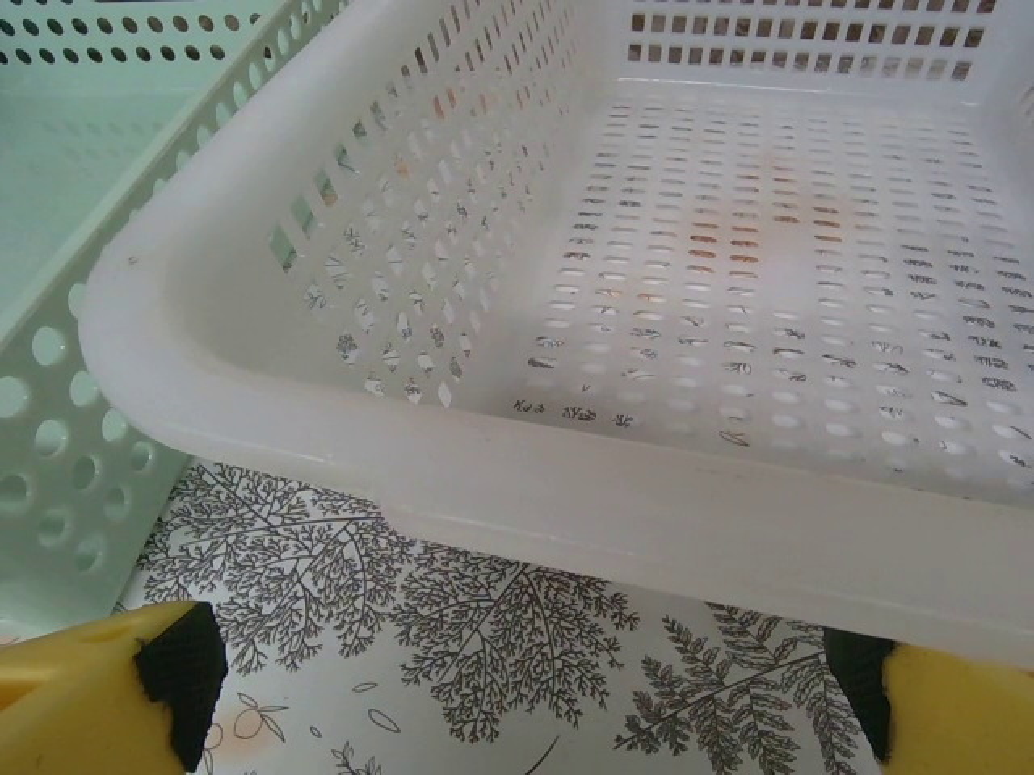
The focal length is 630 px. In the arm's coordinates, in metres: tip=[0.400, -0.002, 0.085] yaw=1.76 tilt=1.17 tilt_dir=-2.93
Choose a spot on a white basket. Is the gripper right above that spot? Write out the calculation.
White basket: at (713, 242)
Going straight down, the gripper lands at: (529, 627)
Offset right in the image ≈ 0.074 m
Offset up in the image ≈ 0.176 m
Image right, in the arm's axes = (cos(yaw), sin(yaw)) = (cos(1.76), sin(1.76)) = (-0.188, 0.982)
Image up, in the arm's axes = (-sin(yaw), cos(yaw)) = (-0.982, -0.188)
Move = offset right × image right + offset up × image up = 0.074 × (-0.188, 0.982) + 0.176 × (-0.982, -0.188) = (-0.187, 0.040) m
Target = tip + move = (0.400, -0.002) + (-0.187, 0.040) = (0.213, 0.038) m
Length of the move = √((-0.187)² + 0.040²) = 0.191 m
Lined up (within 0.02 m)? 0.191 ≥ 0.02, so no
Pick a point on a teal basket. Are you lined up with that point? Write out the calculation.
Teal basket: at (117, 89)
Going straight down, the gripper lands at: (529, 627)
Offset right in the image ≈ -0.240 m
Offset up in the image ≈ 0.345 m
Image right, in the arm's axes = (cos(yaw), sin(yaw)) = (cos(1.76), sin(1.76)) = (-0.188, 0.982)
Image up, in the arm's axes = (-sin(yaw), cos(yaw)) = (-0.982, -0.188)
Move = offset right × image right + offset up × image up = -0.240 × (-0.188, 0.982) + 0.345 × (-0.982, -0.188) = (-0.294, -0.301) m
Target = tip + move = (0.400, -0.002) + (-0.294, -0.301) = (0.106, -0.303) m
Length of the move = √((-0.294)² + (-0.301)²) = 0.421 m
Lined up (within 0.02 m)? 0.421 ≥ 0.02, so no
